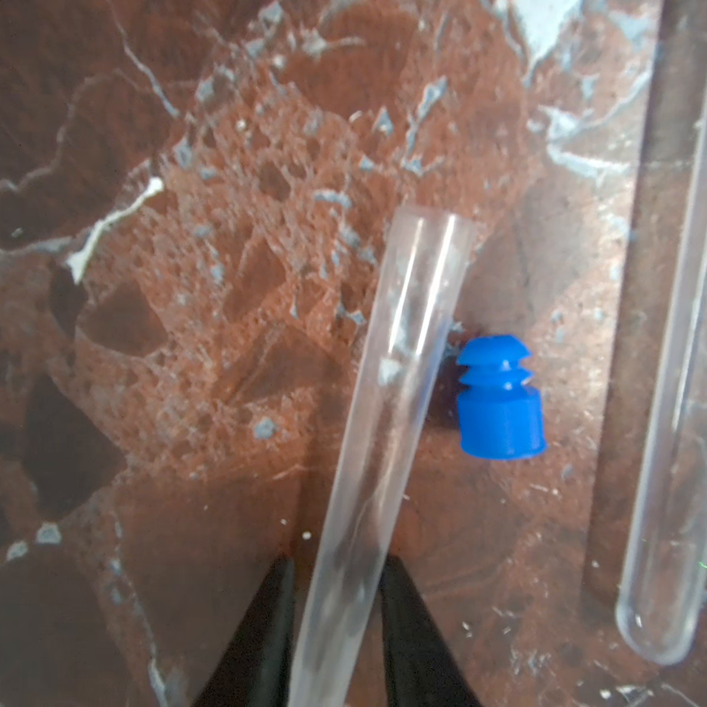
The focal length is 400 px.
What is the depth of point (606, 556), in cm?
9.5
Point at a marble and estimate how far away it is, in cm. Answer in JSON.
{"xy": [91, 195], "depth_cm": 8.0}
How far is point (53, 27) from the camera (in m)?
0.07
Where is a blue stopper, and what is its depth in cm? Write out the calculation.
Position in the image: (499, 403)
Edge pixels: (457, 402), (540, 394)
Apparent size = sqrt((540 - 457)^2 + (402 - 394)^2) = 83 px
Real size: about 1.5 cm
Distance = focal length * real size / apparent size = 400 * 1.5 / 83 = 7.2 cm
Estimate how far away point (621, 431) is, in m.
0.09
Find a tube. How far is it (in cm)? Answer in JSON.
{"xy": [338, 572], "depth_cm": 8.4}
